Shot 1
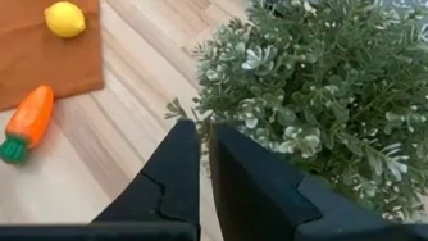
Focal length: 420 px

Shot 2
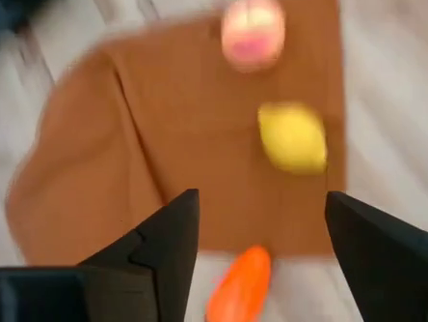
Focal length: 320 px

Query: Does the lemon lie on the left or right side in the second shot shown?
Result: Right
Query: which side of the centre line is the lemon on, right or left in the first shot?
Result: Left
